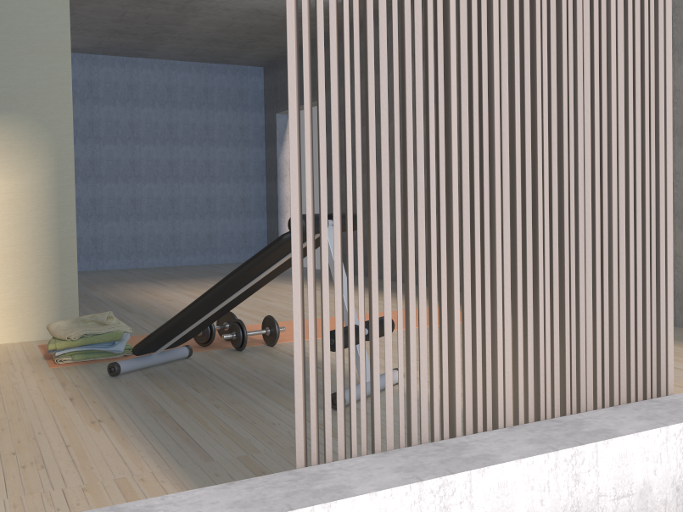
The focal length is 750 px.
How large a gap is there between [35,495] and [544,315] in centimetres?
146

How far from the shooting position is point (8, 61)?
4.47 m

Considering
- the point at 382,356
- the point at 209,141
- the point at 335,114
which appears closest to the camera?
the point at 335,114

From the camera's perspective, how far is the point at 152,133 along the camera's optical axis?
10041mm

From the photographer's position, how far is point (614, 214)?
1.89m

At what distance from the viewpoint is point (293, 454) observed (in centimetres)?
240

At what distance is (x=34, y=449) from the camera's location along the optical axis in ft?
8.30

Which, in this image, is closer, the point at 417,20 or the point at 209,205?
the point at 417,20

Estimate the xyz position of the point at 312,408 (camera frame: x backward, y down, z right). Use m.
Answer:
(-1.54, 0.31, -0.06)

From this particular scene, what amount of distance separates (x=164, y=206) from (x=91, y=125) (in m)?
1.38

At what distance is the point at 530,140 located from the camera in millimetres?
1755

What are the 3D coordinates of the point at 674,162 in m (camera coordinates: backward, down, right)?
(-4.47, -0.57, 2.02)

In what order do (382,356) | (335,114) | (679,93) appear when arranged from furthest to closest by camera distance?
(679,93), (382,356), (335,114)

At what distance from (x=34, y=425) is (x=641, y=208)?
7.26 ft

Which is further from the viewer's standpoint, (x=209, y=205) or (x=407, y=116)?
(x=209, y=205)

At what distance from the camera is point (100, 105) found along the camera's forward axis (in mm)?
9737

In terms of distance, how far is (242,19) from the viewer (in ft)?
26.0

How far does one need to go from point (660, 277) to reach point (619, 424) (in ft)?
1.51

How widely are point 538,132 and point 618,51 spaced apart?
0.35 meters

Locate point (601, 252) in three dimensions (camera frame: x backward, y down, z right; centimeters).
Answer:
(-189, -1, 66)

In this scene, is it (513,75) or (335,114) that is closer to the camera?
(335,114)

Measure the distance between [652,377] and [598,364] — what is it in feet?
0.67

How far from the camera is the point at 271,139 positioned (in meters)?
10.5
